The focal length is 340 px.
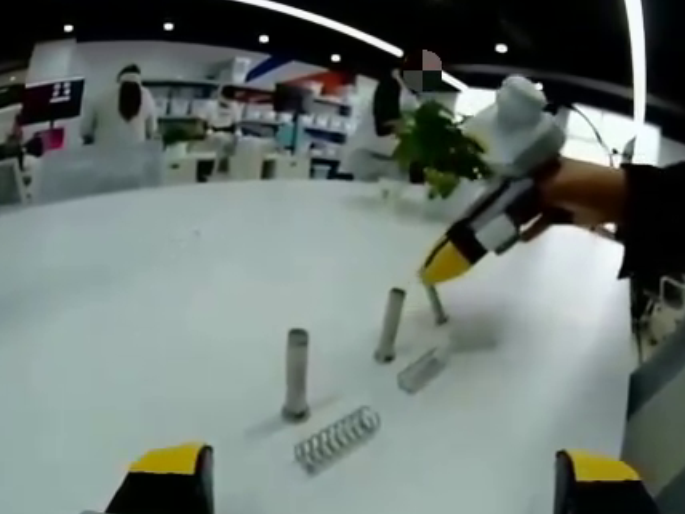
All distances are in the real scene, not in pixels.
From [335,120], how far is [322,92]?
483 mm

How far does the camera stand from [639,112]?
8.809ft

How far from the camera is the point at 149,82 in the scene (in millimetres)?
2902

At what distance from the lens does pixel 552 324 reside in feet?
1.141

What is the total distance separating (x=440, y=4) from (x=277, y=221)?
370.1 cm

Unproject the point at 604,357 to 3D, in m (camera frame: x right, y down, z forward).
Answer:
(0.283, 0.105, 0.276)

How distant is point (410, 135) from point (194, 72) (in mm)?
3800

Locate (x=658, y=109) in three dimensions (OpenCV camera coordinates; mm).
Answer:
(3755, -2039, 2504)

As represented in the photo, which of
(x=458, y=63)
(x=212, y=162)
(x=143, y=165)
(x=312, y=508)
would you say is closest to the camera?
(x=312, y=508)

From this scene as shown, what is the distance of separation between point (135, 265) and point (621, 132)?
4.978 m

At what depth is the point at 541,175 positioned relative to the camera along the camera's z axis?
0.786 feet

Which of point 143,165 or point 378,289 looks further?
point 143,165

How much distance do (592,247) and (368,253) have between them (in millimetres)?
998

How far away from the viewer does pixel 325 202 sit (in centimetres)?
93.6

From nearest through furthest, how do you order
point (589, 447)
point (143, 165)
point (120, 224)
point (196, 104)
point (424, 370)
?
point (589, 447) → point (424, 370) → point (120, 224) → point (143, 165) → point (196, 104)

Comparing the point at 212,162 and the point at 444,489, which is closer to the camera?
the point at 444,489

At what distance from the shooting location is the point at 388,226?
73.1cm

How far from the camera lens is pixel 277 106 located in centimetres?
335.5

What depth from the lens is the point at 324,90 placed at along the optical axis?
14.624 feet

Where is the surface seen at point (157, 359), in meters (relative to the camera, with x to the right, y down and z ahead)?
(-0.142, 0.072, 0.220)

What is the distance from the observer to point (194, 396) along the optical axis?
0.630 ft

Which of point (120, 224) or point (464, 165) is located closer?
point (120, 224)

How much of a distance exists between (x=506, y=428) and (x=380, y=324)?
0.155 metres
